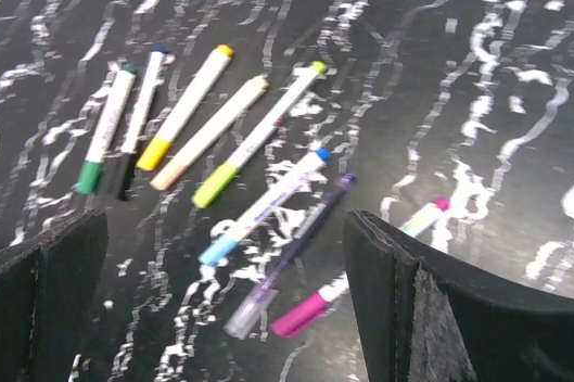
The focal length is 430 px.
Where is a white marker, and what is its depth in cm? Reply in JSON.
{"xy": [254, 88], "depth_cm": 33.2}
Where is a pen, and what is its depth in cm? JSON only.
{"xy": [264, 292], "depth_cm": 30.0}
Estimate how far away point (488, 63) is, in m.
0.274
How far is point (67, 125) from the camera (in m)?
0.416
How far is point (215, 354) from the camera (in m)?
0.312
